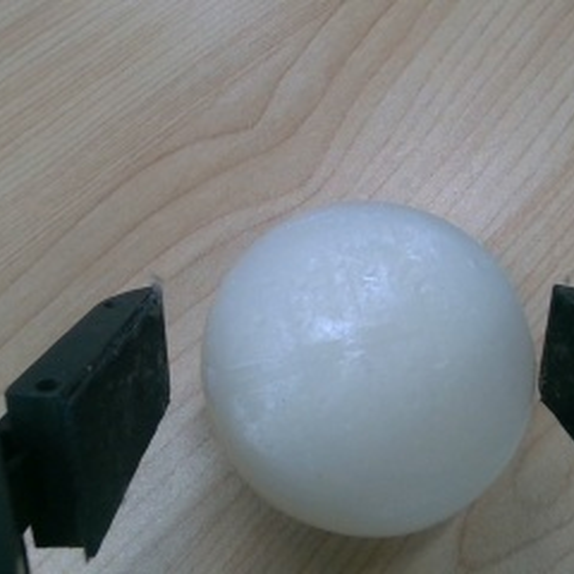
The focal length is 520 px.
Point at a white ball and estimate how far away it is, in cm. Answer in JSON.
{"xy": [369, 345], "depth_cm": 9.4}
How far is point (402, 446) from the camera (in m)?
0.090
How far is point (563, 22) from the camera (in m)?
0.161
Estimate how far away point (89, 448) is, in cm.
6.9
